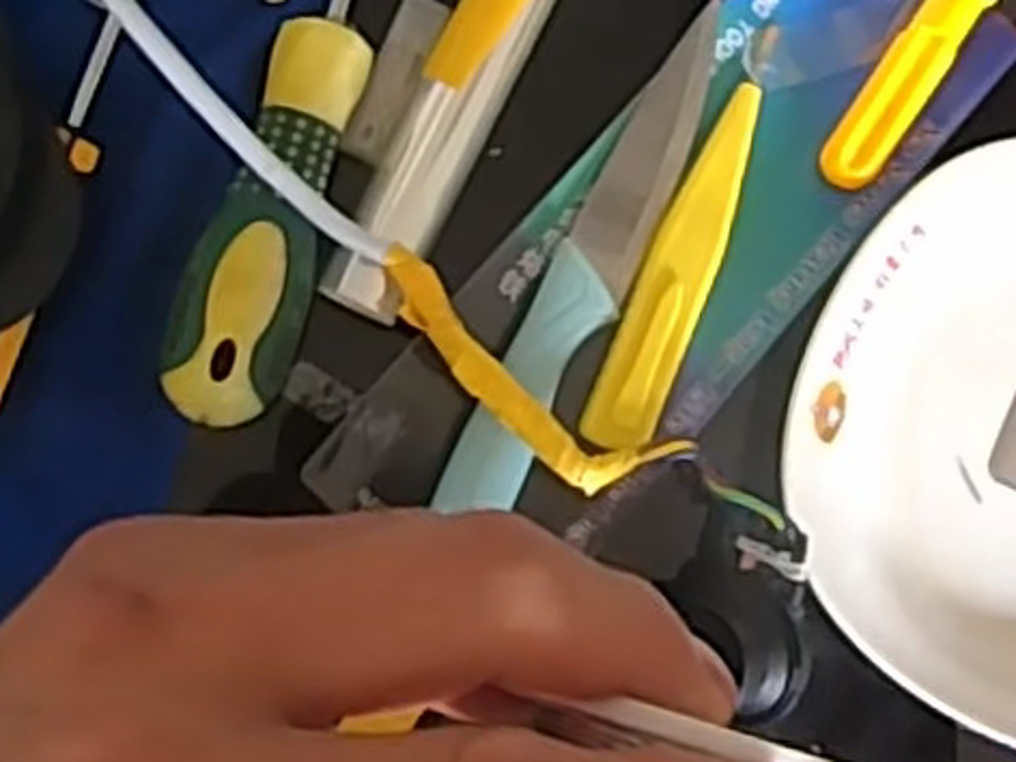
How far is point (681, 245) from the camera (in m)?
0.380
